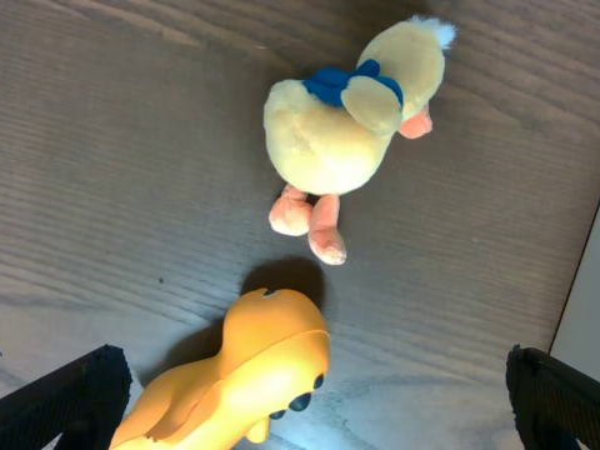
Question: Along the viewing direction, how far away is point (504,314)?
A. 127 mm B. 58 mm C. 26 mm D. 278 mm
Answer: D. 278 mm

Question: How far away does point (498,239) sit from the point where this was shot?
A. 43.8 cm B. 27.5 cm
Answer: B. 27.5 cm

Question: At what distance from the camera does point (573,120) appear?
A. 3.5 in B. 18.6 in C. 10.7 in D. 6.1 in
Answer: C. 10.7 in

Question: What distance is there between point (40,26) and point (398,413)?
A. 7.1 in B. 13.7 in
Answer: B. 13.7 in

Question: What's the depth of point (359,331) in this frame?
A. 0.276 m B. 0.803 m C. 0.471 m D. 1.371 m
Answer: A. 0.276 m

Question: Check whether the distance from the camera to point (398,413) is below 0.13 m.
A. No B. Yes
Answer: A. No

